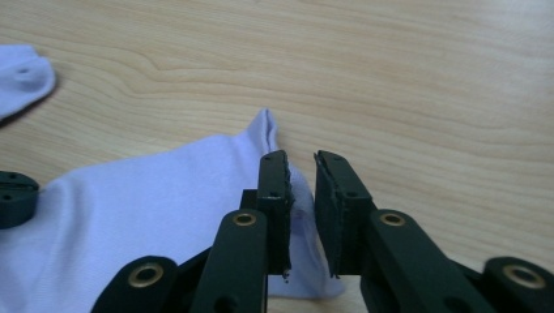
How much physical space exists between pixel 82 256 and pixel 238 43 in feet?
0.54

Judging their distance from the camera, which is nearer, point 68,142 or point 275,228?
point 275,228

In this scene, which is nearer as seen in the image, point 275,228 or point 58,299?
point 275,228

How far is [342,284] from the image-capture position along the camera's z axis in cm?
9.7

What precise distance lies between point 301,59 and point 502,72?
0.398 ft

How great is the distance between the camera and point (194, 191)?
13.5 centimetres

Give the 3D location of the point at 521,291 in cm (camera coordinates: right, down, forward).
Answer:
(4.3, 2.4, 4.9)

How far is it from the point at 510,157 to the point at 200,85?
181 millimetres

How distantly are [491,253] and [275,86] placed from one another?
140mm

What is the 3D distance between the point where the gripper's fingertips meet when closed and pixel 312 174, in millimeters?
29

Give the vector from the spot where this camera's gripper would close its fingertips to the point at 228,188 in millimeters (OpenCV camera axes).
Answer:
(-30, 7, 9)

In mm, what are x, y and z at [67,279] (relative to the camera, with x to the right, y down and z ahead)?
(-96, 57, 129)

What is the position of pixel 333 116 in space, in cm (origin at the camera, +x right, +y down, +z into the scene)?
(3.3, -2.3, 16.4)

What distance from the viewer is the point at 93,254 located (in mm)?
135

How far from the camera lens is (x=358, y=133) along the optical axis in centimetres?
15.6

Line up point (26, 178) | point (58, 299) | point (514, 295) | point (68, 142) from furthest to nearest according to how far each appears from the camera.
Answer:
1. point (68, 142)
2. point (26, 178)
3. point (58, 299)
4. point (514, 295)

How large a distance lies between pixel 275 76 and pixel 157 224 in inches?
4.52

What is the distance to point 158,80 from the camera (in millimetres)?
199

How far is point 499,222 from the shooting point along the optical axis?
12.3 cm

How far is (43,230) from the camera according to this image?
143 mm

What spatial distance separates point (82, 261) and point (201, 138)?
84 millimetres

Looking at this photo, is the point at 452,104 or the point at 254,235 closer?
the point at 254,235

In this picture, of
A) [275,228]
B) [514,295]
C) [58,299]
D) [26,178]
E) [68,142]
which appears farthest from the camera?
[68,142]

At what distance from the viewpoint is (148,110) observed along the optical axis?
0.18 m

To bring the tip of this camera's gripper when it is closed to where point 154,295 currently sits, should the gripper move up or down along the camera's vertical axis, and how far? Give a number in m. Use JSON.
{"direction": "down", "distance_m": 0.018}

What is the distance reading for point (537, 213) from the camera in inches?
4.84

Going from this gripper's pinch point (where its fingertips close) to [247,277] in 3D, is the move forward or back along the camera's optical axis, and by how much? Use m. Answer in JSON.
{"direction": "back", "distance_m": 0.061}
